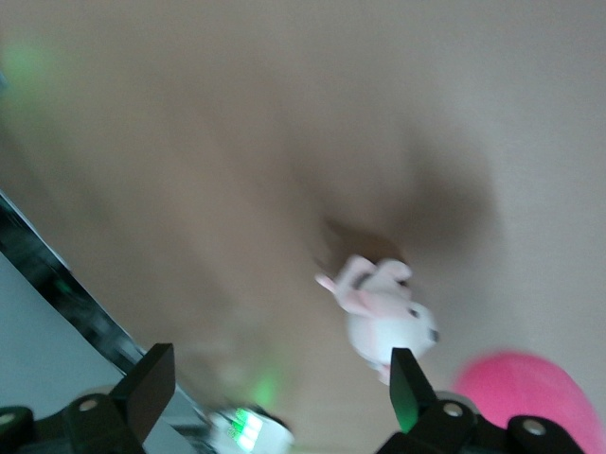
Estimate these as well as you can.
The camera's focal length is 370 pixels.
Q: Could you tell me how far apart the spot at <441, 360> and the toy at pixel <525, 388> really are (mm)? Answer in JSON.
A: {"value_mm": 463}
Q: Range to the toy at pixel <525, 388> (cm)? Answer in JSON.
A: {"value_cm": 26}
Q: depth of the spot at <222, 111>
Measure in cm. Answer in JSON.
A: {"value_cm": 49}
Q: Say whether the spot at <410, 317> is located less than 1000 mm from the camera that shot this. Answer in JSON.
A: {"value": true}
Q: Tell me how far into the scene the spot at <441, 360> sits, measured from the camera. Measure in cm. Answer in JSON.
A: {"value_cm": 69}
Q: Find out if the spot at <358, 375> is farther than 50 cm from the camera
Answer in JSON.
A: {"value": true}
